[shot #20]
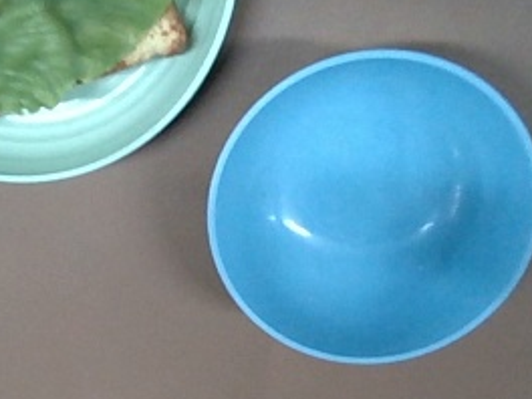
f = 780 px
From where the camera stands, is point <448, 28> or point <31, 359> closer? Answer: Point <448, 28>
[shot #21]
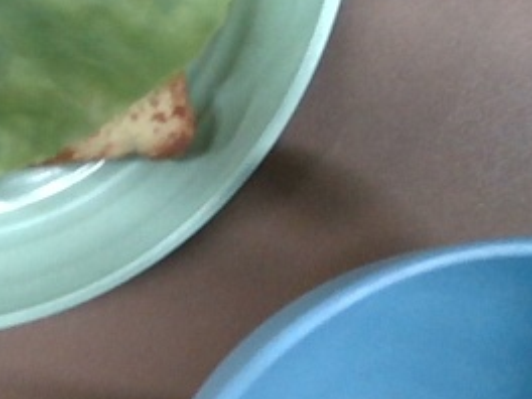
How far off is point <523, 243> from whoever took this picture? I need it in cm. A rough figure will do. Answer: About 14 cm
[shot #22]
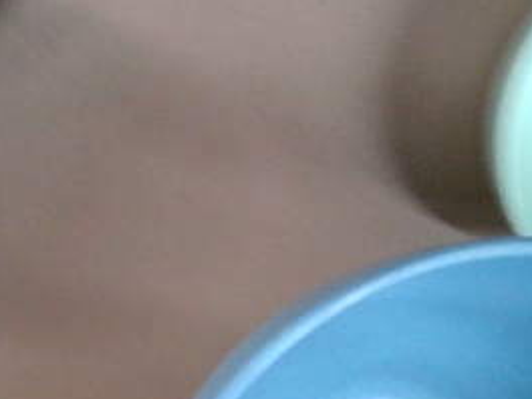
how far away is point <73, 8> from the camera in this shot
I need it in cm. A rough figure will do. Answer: About 30 cm
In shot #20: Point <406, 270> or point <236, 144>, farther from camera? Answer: Point <406, 270>
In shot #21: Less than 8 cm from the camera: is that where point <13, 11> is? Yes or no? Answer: No
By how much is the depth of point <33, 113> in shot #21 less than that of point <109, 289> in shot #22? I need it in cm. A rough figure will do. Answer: 16 cm
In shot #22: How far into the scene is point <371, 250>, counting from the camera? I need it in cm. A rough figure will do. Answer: About 34 cm
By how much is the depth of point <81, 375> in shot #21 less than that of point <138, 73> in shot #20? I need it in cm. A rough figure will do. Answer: 15 cm
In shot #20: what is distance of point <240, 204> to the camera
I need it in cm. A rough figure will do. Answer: About 34 cm
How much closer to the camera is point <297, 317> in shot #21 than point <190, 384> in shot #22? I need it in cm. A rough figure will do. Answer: 21 cm
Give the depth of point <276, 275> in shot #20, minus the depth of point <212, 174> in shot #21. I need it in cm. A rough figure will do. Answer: 18 cm
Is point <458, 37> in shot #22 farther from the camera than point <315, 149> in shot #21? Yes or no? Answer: Yes
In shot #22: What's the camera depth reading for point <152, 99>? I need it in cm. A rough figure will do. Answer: About 31 cm
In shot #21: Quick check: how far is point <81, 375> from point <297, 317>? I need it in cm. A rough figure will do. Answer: About 10 cm
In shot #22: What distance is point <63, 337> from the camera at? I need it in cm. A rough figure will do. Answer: About 33 cm
